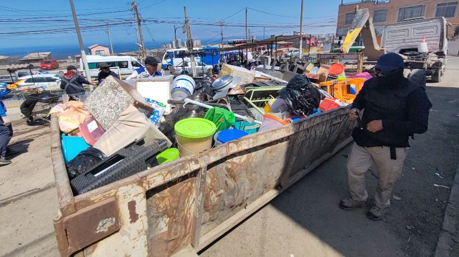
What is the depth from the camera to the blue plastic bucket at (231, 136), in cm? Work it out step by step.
Edge pixels: (215, 142), (247, 132)
Real size across the line of sight ≈ 35.8 cm
Size in pixels = √((247 − 215)² + (142 − 132)²) = 34 px
Focal length ≈ 230 px
Distance = focal length × real size / size in pixels = 230 × 35.8 / 34 = 242.2 cm
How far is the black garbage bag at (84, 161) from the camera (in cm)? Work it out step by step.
Edge pixels: (69, 178), (104, 153)
Real size across the line of sight ≈ 36.7 cm
Size in pixels = √((104 − 69)² + (178 − 153)²) = 43 px
Distance = focal length × real size / size in pixels = 230 × 36.7 / 43 = 196.3 cm
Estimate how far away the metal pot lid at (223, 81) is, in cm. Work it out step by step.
Edge pixels: (211, 87), (232, 77)
Real size across the line of sight ≈ 42.9 cm
Size in pixels = √((232 − 211)² + (87 − 77)²) = 23 px
Distance = focal length × real size / size in pixels = 230 × 42.9 / 23 = 429.0 cm
